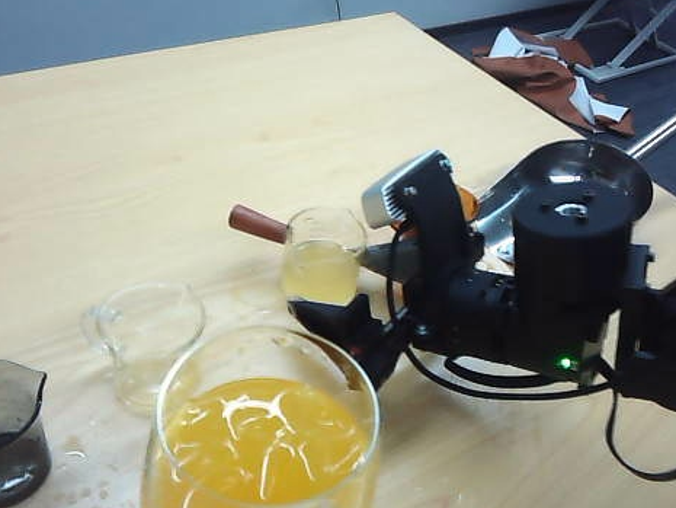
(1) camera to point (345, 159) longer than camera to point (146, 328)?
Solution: Yes.
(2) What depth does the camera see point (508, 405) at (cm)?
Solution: 45.8
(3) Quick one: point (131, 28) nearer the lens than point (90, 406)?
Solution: No.
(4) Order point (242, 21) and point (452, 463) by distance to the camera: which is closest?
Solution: point (452, 463)
